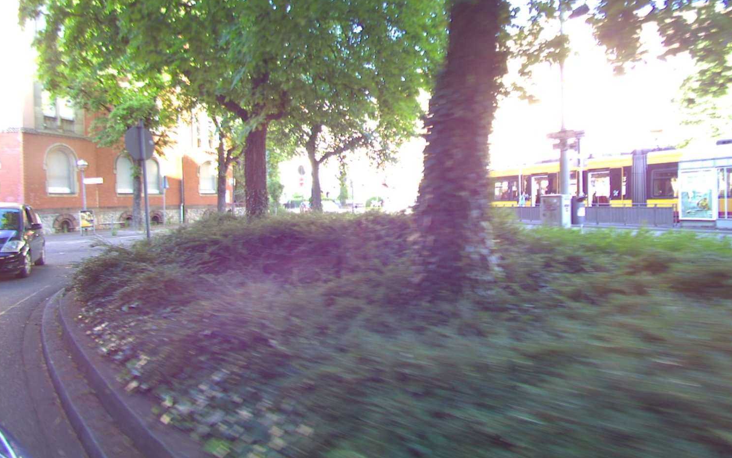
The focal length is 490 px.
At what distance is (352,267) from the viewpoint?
598 centimetres

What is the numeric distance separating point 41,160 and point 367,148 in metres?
17.3

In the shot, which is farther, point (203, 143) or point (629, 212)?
point (203, 143)

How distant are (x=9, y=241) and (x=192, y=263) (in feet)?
20.7

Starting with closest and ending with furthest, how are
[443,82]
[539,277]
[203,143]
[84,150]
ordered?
[443,82] < [539,277] < [84,150] < [203,143]

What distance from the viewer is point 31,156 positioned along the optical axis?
25.9m

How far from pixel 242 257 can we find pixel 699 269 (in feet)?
17.4

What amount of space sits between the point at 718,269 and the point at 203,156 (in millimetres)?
36658

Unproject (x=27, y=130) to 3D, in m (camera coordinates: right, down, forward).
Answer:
(-17.14, -4.91, 25.61)

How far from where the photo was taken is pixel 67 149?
27.9m

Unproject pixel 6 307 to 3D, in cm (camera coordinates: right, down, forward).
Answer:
(-542, 115, 777)

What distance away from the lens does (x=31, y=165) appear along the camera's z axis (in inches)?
1020

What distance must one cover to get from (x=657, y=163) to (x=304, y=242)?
19716 millimetres

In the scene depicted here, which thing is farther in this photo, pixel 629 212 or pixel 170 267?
pixel 629 212

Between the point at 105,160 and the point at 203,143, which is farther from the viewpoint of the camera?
the point at 203,143

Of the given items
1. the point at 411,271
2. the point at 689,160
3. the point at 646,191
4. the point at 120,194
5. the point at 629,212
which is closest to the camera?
the point at 411,271

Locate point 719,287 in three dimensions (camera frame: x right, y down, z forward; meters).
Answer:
(2.77, 0.45, 3.70)

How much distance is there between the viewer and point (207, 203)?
37190 millimetres

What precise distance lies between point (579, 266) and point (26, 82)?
28.9 meters

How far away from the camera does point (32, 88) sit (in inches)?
1014

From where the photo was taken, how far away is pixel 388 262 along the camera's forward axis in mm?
6446

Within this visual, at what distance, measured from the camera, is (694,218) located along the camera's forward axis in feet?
58.2

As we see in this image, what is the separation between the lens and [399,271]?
20.8ft
